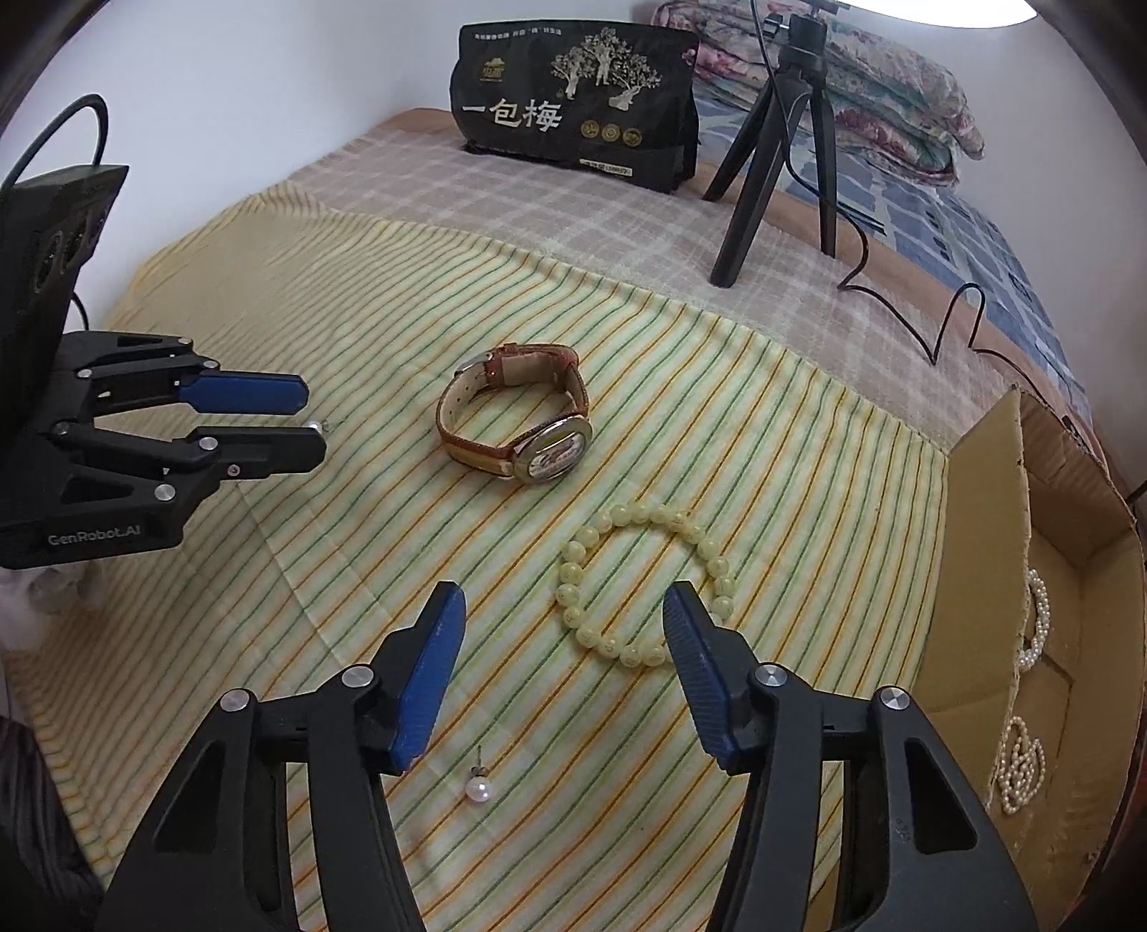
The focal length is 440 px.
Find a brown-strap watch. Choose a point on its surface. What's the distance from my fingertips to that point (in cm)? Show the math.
Where the fingertips would meet: pixel (567, 598), depth ~ 12.9 cm
Brown-strap watch: pixel (551, 448), depth ~ 15.5 cm
Forward = object depth - fingertip depth = 15.5 - 12.9 = 2.6 cm
Right of the fingertips ~ -0.6 cm
Down from the fingertips ~ -4.7 cm
Distance = sqrt(forward**2 + right**2 + down**2) = sqrt(2.6**2 + (-0.6)**2 + (-4.7)**2) = 5.4 cm
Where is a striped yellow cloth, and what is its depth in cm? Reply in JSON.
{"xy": [607, 823], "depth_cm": 10.4}
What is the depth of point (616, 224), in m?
0.266
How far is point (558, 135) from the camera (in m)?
0.296
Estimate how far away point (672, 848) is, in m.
0.099
